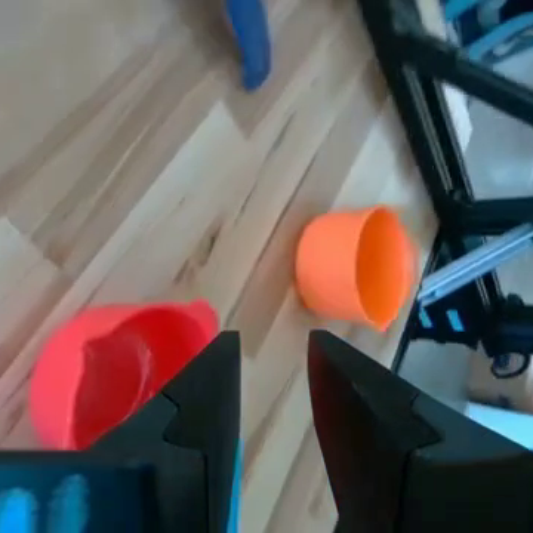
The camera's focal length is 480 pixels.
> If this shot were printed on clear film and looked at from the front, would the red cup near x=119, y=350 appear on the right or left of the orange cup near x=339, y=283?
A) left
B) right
A
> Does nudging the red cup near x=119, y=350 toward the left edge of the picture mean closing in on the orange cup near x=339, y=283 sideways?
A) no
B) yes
A
